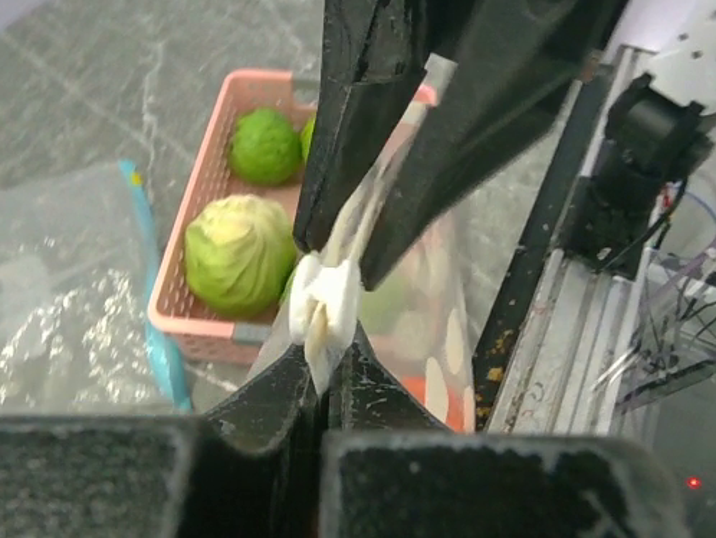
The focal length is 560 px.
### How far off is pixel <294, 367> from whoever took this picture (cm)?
10.4

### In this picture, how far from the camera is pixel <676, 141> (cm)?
46.2

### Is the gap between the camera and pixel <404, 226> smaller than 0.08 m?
No

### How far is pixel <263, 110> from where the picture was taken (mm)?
543

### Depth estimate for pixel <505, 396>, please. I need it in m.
0.466

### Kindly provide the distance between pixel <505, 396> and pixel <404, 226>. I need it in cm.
36.7

